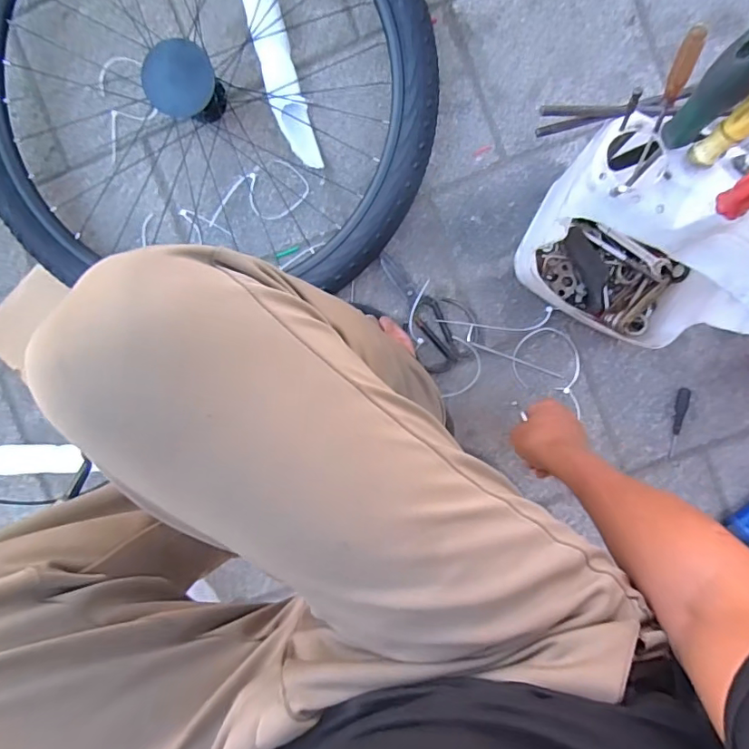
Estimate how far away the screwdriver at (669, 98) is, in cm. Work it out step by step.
Opposite edges: (701, 24), (628, 185)
Actual size across the line of sight ≈ 14.2 cm
Size in pixels = √((701 - 628)² + (185 - 24)²) = 177 px
Focal length ≈ 510 px
Depth = focal length × actual size / size in pixels = 510 × 14.2 / 177 = 40.9 cm
